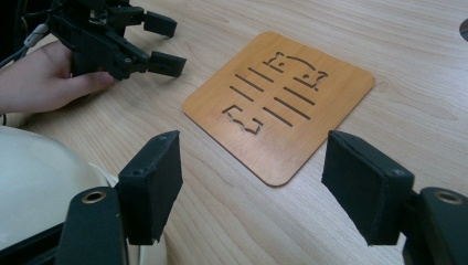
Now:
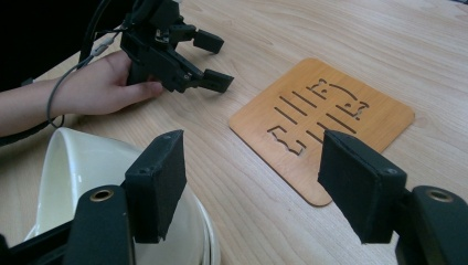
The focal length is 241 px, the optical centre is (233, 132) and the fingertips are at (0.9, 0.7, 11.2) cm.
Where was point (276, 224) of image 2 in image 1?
[232, 210]
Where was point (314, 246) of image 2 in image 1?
[272, 230]
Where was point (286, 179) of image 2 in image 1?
[242, 161]
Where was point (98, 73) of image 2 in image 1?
[34, 65]
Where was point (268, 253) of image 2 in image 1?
[224, 242]
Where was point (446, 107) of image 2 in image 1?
[406, 69]
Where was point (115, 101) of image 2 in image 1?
[57, 95]
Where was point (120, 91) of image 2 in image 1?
[63, 83]
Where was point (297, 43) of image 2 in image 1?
[254, 18]
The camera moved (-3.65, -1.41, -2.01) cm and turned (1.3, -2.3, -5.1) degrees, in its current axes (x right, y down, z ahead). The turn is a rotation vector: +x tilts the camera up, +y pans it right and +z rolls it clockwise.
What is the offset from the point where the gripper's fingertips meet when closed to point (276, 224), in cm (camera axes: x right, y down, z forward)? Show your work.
In image 1: (232, 210)
Lens distortion: small
Without the rotation = (232, 210) rotated by (-1.3, 2.3, 5.1) degrees = (234, 216)
Disparity in x = 234 - 276 = -42 px
Pixels from centre = 234 - 233 = 1 px
Depth = (focal length * move right - pixels from centre * move ahead) / disparity = (241 * (-3.65) - 1 * (-2.01)) / (-42) = (-879.65 - (-2.01)) / (-42) = -877.64 / (-42) = 20.9 cm
Right of the camera = (x - centre x) * depth / focal length = (276 - 233) * 20.9 / 241 = 3.7 cm
Down from the camera = (y - centre y) * depth / focal length = (224 - 132) * 20.9 / 241 = 8.0 cm
Offset = (right, down, depth) - fingertips = (3.7, 8.0, 20.9) - (0.9, 0.7, 11.2) = (2.8, 7.3, 9.7) cm
Would closing now pinch that exact spot? no
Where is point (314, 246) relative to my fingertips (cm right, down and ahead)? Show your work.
In image 1: (272, 230)
Lens distortion: small
Without the rotation = (272, 230) rotated by (-1.3, 2.3, 5.1) degrees = (273, 241)
Disparity in x = 273 - 314 = -41 px
Pixels from centre = 273 - 233 = 40 px
Depth = (focal length * move right - pixels from centre * move ahead) / disparity = (241 * (-3.65) - 40 * (-2.01)) / (-41) = (-879.65 - (-80.4)) / (-41) = -799.25 / (-41) = 19.5 cm
Right of the camera: about 6.6 cm
Down from the camera: about 9.4 cm
Offset = (right, down, depth) - fingertips = (6.6, 9.4, 19.5) - (0.9, 0.7, 11.2) = (5.7, 8.7, 8.3) cm
Would closing now pinch that exact spot? no
